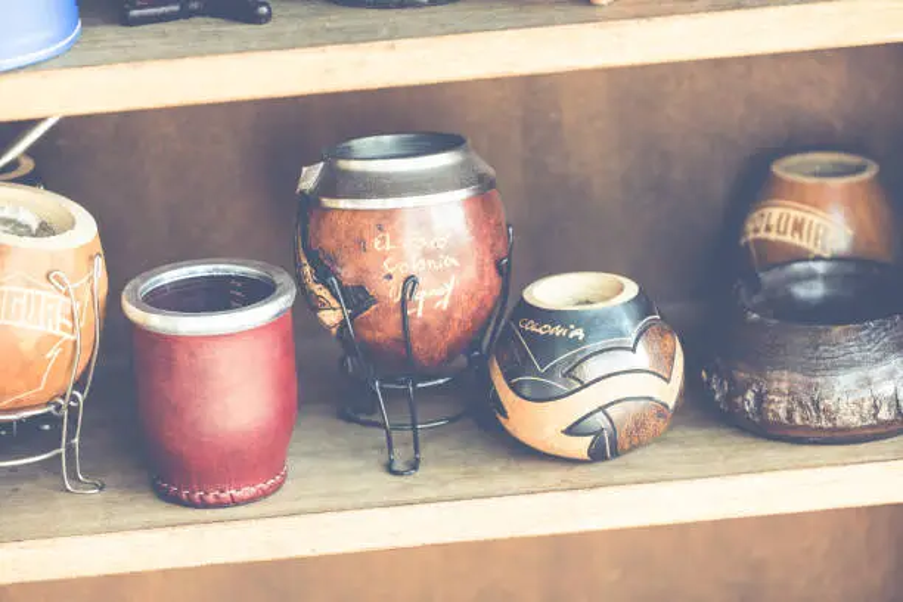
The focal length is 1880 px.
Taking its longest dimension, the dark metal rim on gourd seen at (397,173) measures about 9.1cm.
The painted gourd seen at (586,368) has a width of 9.2cm.
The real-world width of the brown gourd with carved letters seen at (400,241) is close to 10.1cm.
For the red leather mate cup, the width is 7.3cm.
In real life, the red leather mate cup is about 11.5cm long.
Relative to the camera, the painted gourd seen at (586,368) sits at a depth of 89.2cm.
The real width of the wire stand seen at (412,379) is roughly 9.7cm.
